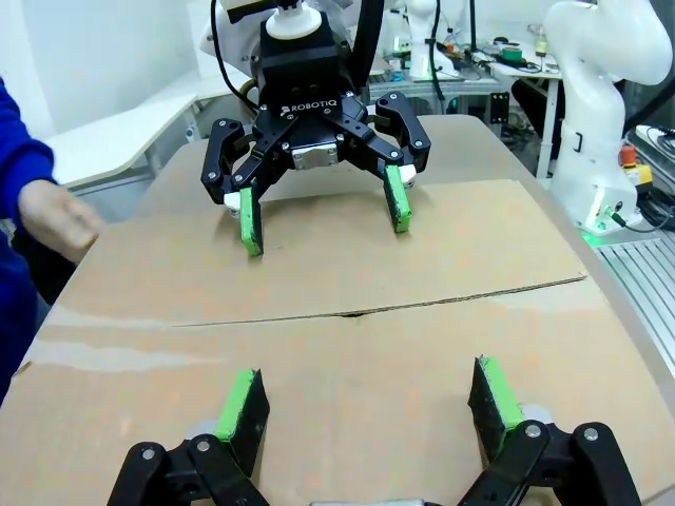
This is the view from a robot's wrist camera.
Order point (361, 439) and point (339, 73) by distance to the camera: which is closest?
Point (361, 439).
is point (294, 118) nearer to camera compared to point (109, 478)
Yes or no?
No.
i need the depth for point (210, 345)
17.8 cm.
Distance from point (316, 475) to point (361, 439)?
2.1 cm.
is point (464, 307) closer than 9 cm to the camera
Yes or no?
No.
what depth is point (316, 475) at
11.7 cm.
